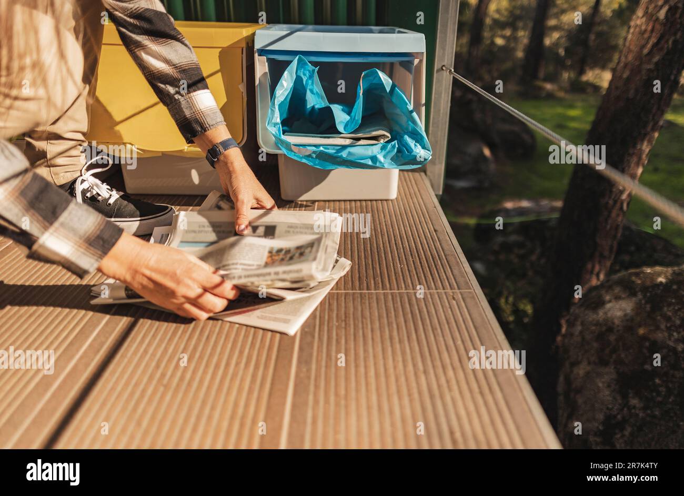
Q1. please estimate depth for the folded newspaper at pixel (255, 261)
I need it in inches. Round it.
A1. 38 inches

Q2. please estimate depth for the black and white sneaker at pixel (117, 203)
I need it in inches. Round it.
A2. 47 inches

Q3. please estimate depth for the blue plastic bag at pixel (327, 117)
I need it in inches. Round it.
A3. 54 inches

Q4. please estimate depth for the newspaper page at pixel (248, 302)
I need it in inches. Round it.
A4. 39 inches

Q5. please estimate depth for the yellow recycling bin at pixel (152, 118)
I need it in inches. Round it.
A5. 53 inches

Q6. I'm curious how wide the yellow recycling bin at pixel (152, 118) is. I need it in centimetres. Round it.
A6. 37 centimetres

